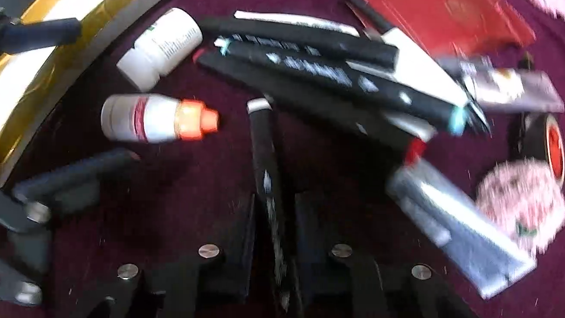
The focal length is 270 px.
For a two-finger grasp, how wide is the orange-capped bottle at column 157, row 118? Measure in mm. 30 millimeters
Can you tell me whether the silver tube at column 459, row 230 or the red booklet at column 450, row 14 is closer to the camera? the silver tube
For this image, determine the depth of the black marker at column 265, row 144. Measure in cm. 14.5 centimeters
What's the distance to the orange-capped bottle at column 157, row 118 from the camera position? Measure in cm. 14.9 centimeters
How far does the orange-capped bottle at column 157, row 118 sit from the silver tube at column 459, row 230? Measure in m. 0.179 meters
